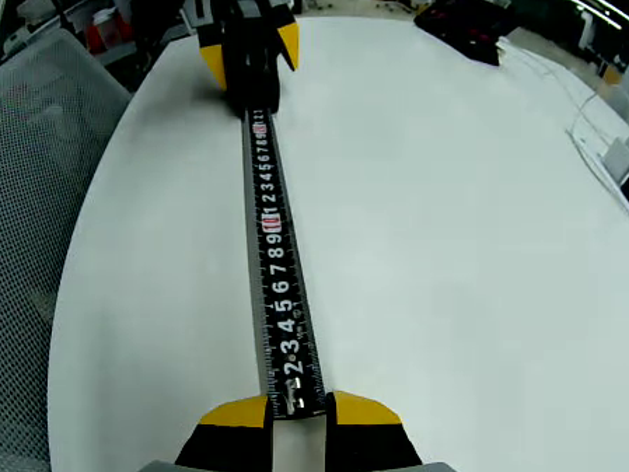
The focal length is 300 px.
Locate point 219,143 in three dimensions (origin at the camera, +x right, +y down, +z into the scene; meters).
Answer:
(-0.076, -0.075, 0.222)

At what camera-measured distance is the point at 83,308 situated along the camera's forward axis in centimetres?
14.1

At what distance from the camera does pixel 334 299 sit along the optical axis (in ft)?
0.495

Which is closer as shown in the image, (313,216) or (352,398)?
(352,398)

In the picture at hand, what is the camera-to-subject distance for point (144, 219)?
0.590 feet

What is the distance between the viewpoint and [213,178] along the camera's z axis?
199mm

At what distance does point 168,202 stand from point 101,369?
0.119m

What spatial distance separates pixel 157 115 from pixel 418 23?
1.873 feet

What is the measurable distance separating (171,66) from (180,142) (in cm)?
23.7

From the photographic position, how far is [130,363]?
0.413ft

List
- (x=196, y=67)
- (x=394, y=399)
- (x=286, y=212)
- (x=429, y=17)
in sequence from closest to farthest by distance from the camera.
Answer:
(x=394, y=399)
(x=286, y=212)
(x=196, y=67)
(x=429, y=17)

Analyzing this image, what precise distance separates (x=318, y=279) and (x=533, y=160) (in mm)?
241

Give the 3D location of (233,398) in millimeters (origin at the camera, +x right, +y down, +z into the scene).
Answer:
(-37, 76, 121)

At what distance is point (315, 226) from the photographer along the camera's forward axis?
0.176 metres

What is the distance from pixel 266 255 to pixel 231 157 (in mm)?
99

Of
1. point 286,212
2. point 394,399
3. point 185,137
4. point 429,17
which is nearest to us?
point 394,399

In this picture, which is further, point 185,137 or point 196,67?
point 196,67

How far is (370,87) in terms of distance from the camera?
27.4 cm

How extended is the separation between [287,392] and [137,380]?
81mm

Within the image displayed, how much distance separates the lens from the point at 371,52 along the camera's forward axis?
33.4cm

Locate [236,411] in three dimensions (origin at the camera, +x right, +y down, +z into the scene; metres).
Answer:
(-0.025, 0.057, 0.082)

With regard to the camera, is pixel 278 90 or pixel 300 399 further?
pixel 278 90

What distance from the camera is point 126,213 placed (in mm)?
183
